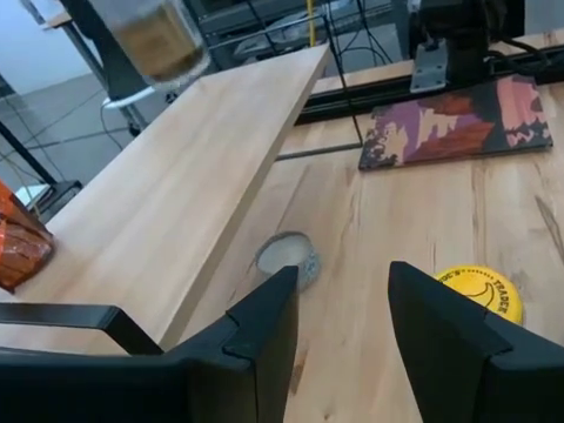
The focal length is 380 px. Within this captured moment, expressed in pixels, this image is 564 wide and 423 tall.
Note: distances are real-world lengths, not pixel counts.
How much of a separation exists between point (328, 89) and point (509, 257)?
0.46 m

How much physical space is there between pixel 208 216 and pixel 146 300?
0.217 ft

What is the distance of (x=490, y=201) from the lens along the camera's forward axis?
1.191ft

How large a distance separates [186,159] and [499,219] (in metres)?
0.29

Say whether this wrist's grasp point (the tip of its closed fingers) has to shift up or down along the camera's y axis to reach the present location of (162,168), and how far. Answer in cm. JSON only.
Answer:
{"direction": "up", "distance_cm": 5.8}

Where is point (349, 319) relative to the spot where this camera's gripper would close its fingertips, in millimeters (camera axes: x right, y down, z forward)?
(39, 73, 218)

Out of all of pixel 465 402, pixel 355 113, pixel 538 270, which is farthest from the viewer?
pixel 355 113

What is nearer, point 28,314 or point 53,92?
point 28,314

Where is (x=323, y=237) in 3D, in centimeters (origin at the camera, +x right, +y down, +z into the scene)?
(4.7, 2.9, 41.6)

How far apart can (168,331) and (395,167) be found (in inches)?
13.89

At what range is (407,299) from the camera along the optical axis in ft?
0.30

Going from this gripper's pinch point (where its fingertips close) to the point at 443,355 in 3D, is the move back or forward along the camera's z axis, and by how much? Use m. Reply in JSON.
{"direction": "back", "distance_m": 0.037}

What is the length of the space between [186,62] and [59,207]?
8.946 feet

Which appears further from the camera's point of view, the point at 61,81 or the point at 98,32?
the point at 61,81

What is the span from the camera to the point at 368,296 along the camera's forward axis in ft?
1.10

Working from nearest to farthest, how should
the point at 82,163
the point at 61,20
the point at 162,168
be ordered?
1. the point at 162,168
2. the point at 61,20
3. the point at 82,163

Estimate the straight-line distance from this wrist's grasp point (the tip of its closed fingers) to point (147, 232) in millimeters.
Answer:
195

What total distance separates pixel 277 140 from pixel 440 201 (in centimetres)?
19.4

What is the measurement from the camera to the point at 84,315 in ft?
0.55

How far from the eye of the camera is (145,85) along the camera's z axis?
176.0cm

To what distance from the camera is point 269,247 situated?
389 millimetres

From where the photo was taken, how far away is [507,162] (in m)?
0.39

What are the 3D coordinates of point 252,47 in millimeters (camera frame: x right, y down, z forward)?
(-188, -1064, 2499)

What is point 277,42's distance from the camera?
234.2 cm

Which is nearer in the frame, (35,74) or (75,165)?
(75,165)

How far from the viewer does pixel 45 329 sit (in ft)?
0.74

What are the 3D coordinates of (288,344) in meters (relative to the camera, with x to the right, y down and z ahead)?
(0.002, 0.029, 0.084)
